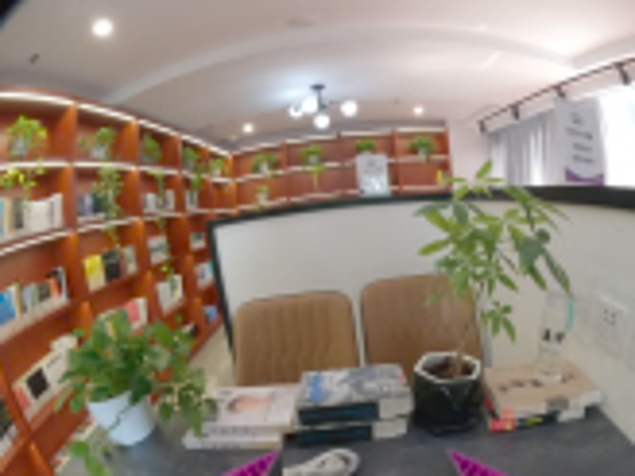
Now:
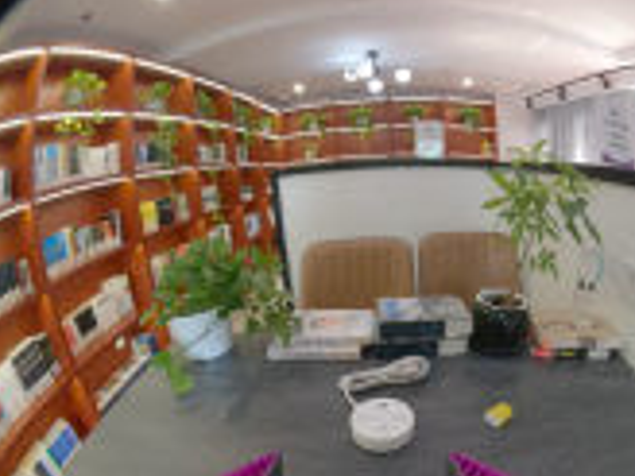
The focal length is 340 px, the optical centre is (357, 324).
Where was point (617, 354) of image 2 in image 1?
[595, 409]
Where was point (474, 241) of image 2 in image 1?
[422, 286]
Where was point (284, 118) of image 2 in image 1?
[235, 160]
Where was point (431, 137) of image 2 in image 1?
[374, 172]
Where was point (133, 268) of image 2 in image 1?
[81, 327]
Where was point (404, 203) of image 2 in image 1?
[348, 247]
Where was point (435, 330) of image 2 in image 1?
[366, 412]
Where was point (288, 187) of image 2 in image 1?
[226, 238]
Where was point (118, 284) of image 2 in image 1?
[67, 343]
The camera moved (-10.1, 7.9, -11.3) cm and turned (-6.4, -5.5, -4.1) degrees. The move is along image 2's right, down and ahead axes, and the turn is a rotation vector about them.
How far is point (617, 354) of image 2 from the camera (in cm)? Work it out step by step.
Same point in image 1: (595, 409)
Lens distortion: too large to triangulate
Depth ≈ 64.5 cm
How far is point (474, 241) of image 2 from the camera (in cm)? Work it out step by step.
Same point in image 1: (422, 286)
Lens distortion: too large to triangulate
Depth ≈ 123.8 cm
